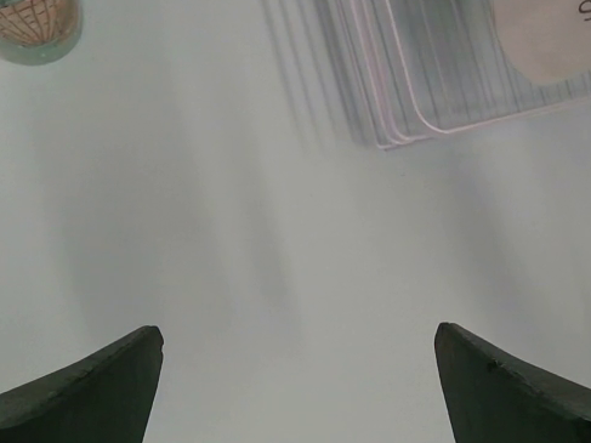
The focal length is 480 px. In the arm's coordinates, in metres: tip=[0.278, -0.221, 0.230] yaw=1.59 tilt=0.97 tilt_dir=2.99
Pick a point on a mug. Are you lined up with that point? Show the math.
Mug: pixel (29, 23)
Spot straight below the gripper: (234, 322)
Error right in the image ≈ -0.129 m
Error up in the image ≈ 0.181 m
Image right, in the arm's axes = (cos(yaw), sin(yaw)) = (cos(1.59), sin(1.59)) = (-0.019, 1.000)
Image up, in the arm's axes = (-sin(yaw), cos(yaw)) = (-1.000, -0.019)
Move = error right · image right + error up · image up = -0.129 · (-0.019, 1.000) + 0.181 · (-1.000, -0.019) = (-0.179, -0.132) m
Target = tip + move = (0.278, -0.221) + (-0.179, -0.132) = (0.099, -0.353) m
Length of the move = √((-0.179)² + (-0.132)²) = 0.222 m
Lined up (within 0.02 m)? 0.222 ≥ 0.02, so no
